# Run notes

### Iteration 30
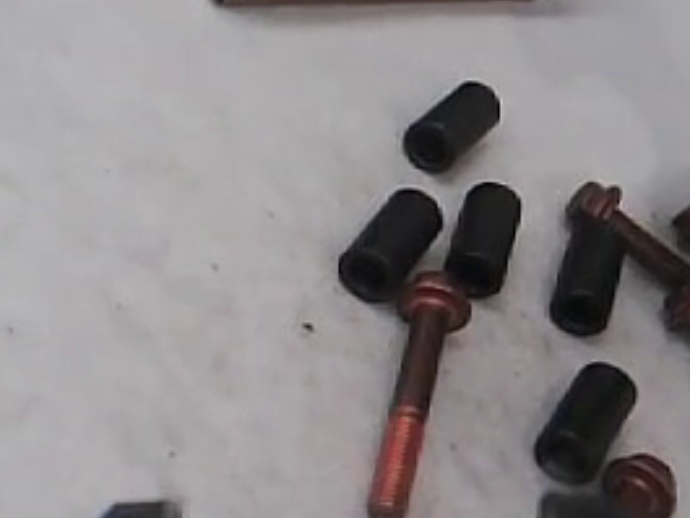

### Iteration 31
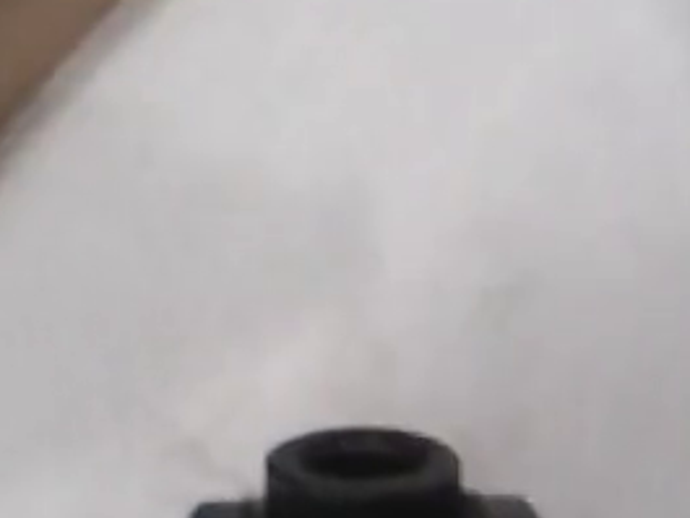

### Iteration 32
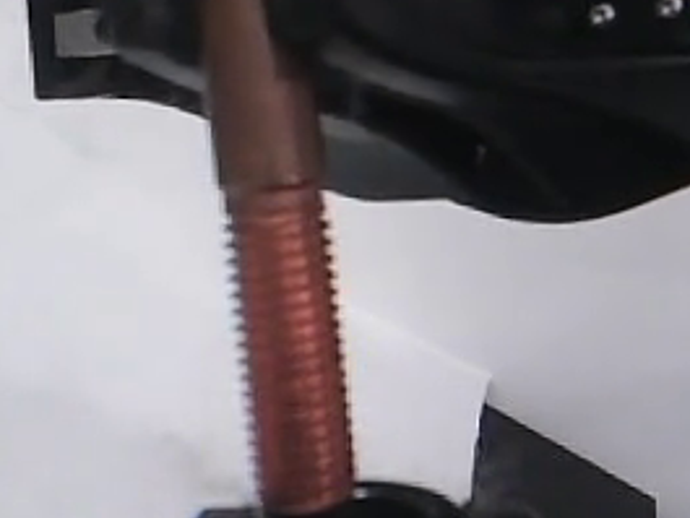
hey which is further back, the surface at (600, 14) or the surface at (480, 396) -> the surface at (480, 396)
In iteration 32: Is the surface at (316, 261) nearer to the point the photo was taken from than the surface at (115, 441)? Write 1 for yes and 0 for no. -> 1
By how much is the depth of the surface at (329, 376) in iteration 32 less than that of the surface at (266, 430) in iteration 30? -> 19.2 centimeters
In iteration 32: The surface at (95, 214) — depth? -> 68.1 centimeters
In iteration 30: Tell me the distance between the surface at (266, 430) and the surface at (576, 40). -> 22.5 centimeters
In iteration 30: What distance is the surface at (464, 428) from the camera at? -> 32.9 centimeters
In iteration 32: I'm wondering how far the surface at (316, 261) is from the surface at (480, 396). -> 60.9 centimeters
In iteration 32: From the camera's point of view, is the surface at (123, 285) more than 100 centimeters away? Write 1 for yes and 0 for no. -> 0
